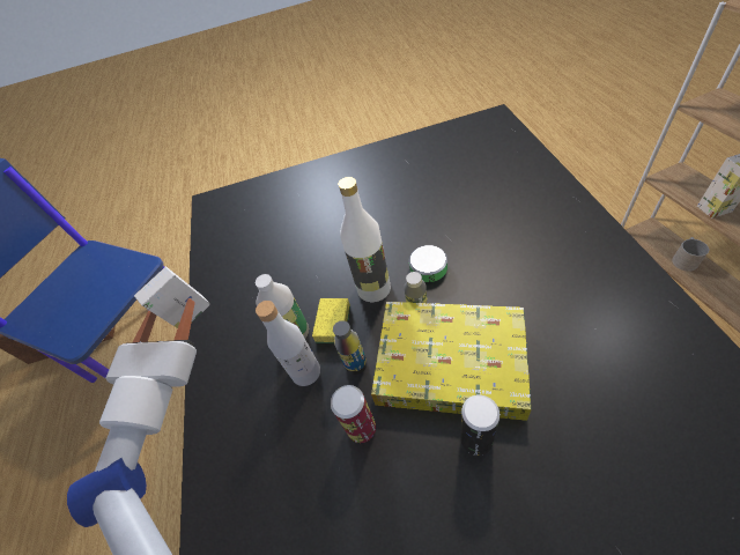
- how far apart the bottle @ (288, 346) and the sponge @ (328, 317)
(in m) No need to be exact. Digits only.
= 0.18
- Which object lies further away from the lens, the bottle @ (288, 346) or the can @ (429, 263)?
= can
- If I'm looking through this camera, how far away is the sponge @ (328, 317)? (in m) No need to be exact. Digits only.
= 0.86
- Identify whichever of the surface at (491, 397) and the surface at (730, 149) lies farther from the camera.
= surface at (730, 149)
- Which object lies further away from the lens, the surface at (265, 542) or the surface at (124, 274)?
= surface at (124, 274)
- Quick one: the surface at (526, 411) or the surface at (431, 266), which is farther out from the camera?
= surface at (431, 266)
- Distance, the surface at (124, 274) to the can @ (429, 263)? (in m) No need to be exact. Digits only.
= 1.15
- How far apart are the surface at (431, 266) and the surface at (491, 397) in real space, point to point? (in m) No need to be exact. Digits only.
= 0.31
